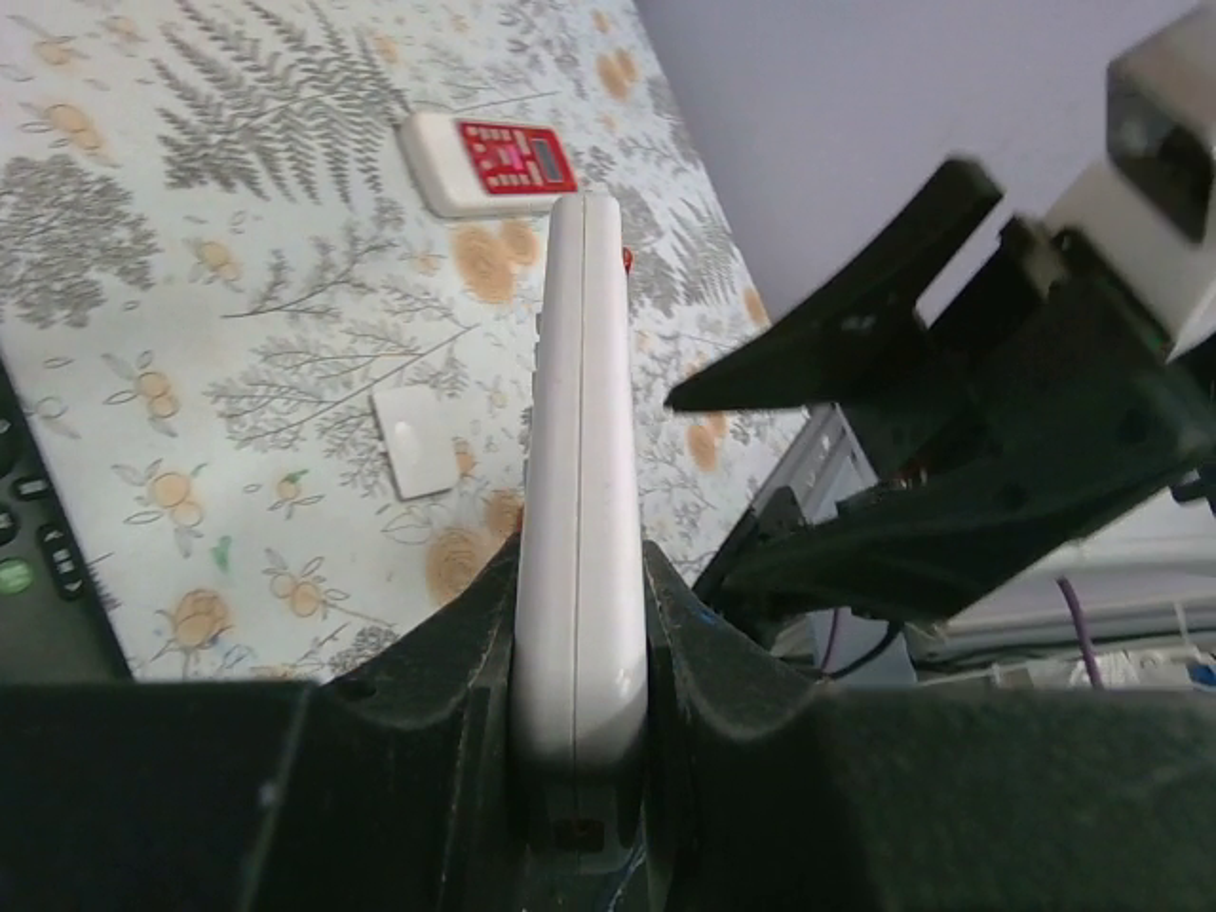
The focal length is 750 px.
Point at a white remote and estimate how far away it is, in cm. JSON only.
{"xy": [580, 607], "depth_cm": 9.1}
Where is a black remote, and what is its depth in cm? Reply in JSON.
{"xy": [57, 635], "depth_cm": 20.0}
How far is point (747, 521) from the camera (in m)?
0.575
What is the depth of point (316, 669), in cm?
27.1
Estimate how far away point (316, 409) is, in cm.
29.9
